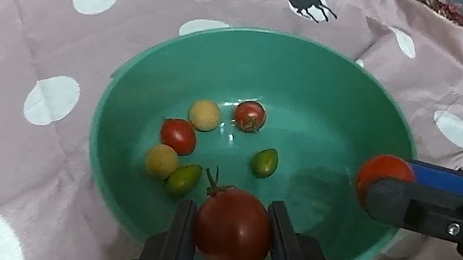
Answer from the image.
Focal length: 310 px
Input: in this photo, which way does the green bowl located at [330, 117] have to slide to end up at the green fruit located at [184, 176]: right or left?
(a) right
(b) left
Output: (b)
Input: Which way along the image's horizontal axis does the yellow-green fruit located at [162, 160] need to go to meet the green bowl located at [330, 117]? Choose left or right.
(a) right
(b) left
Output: (a)
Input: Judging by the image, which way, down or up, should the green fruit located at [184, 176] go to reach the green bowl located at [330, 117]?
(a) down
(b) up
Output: (b)
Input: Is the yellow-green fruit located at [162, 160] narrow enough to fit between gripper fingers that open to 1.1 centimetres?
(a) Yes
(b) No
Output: (b)
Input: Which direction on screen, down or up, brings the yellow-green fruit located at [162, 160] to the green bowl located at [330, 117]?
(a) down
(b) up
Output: (b)
